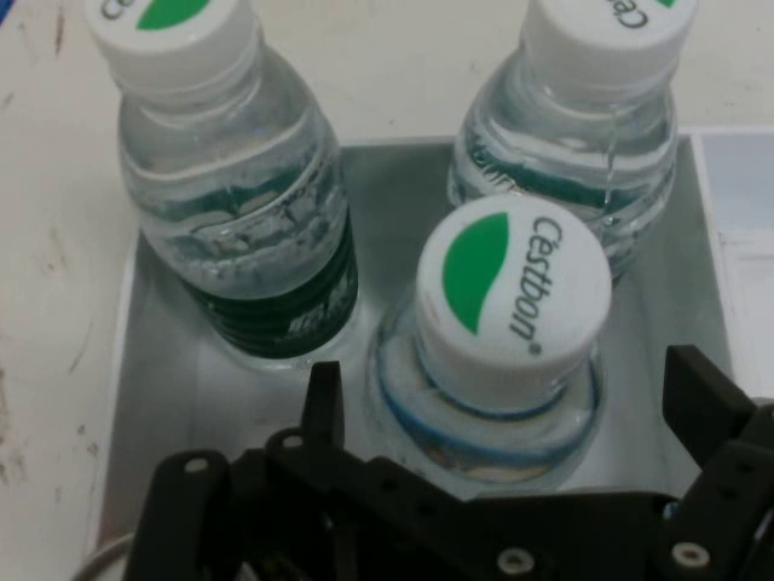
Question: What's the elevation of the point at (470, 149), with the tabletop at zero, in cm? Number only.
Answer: 13.8

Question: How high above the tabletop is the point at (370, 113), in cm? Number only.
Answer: 0.0

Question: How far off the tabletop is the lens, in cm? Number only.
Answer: 29.6

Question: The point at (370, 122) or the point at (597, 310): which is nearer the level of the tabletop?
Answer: point at (370, 122)

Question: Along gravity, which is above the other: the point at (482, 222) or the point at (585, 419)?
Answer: point at (482, 222)

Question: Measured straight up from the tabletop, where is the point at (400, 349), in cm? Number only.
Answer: 15.7

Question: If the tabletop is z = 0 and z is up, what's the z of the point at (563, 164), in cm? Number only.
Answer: 15.1

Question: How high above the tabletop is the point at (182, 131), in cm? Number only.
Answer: 16.1

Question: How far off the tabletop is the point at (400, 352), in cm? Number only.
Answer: 15.7

